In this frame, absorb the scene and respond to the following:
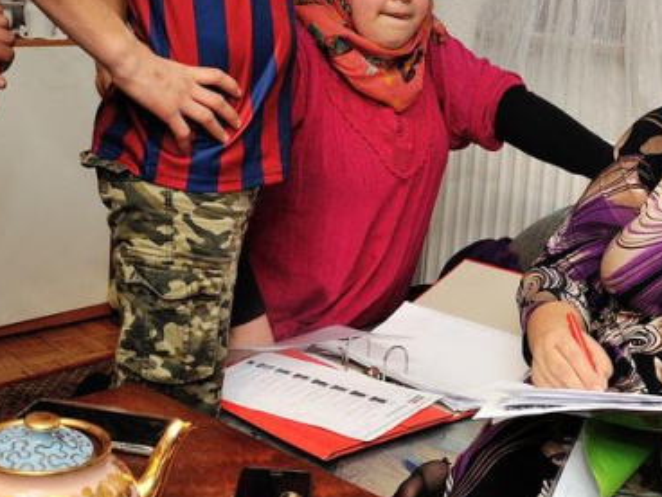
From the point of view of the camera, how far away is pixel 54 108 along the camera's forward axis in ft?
9.60

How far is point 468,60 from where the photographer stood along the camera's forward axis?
2.15m

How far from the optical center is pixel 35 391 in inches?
105

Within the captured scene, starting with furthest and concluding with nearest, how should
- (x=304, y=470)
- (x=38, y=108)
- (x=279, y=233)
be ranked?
(x=38, y=108)
(x=279, y=233)
(x=304, y=470)

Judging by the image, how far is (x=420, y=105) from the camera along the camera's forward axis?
6.81 ft

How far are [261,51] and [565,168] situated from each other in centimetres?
78

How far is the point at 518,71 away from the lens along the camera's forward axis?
2504 millimetres

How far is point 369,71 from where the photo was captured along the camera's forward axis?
1988mm

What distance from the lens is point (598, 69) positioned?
2400 mm

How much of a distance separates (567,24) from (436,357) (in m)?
0.97

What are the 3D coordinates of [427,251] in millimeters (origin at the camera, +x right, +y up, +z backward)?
(237, -3, -2859)

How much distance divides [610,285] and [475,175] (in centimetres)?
121

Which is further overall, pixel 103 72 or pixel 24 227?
pixel 24 227

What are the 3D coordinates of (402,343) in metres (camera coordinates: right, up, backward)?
(0.11, -0.14, -1.77)

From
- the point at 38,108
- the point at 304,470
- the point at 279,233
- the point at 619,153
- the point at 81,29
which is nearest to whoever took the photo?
the point at 304,470

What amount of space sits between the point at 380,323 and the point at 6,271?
4.16ft

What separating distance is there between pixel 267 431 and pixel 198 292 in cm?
20

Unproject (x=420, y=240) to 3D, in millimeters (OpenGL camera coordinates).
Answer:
(164, 17, -2134)

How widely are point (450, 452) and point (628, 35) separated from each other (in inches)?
43.7

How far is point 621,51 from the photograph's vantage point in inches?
92.6

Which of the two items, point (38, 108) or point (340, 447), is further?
point (38, 108)

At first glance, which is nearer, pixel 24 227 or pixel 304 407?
pixel 304 407

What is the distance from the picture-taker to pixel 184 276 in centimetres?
146
